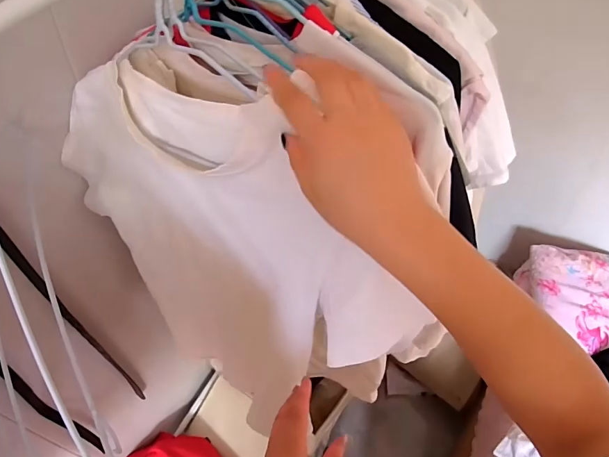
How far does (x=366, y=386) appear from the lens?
1.856 ft

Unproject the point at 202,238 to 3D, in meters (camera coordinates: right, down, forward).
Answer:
(-0.111, 0.009, 0.456)

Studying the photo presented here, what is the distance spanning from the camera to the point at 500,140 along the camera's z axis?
1.895 ft

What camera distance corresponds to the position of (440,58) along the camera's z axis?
462mm

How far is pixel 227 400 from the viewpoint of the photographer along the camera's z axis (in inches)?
42.31

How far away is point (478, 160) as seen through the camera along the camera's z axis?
600 millimetres

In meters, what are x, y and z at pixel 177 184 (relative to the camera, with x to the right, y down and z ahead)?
(-0.129, -0.047, 0.425)

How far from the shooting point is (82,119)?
46.2 centimetres

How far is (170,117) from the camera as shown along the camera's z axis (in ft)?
1.268

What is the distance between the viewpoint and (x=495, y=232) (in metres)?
1.207

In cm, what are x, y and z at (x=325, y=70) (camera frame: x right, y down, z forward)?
(1.4, -10.1, 25.7)

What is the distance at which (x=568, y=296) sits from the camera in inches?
34.44

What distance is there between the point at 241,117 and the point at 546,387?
301 millimetres

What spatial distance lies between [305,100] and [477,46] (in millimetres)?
388
